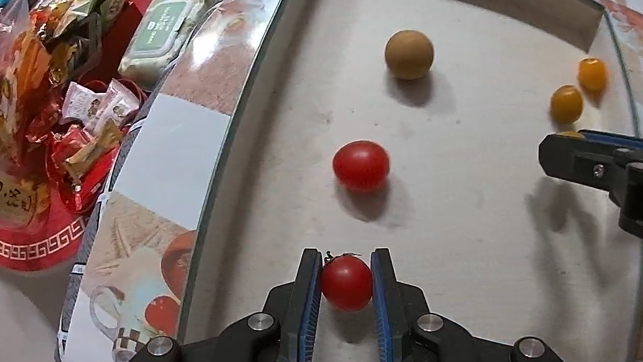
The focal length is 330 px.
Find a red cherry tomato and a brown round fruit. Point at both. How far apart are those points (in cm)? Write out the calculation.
Red cherry tomato: at (359, 164), depth ≈ 13.5 cm
Brown round fruit: at (407, 50), depth ≈ 15.1 cm
Gap in the image plane ≈ 6.1 cm
Depth gap = 15.1 - 13.5 = 1.6 cm
Total distance = √(gap in the image plane² + depth gap²) = √(6.1² + 1.6²) = 6.3 cm
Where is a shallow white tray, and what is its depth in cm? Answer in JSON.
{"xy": [509, 251], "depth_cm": 14.6}
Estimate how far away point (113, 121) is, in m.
0.32
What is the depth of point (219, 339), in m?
0.07
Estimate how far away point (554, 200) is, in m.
0.15
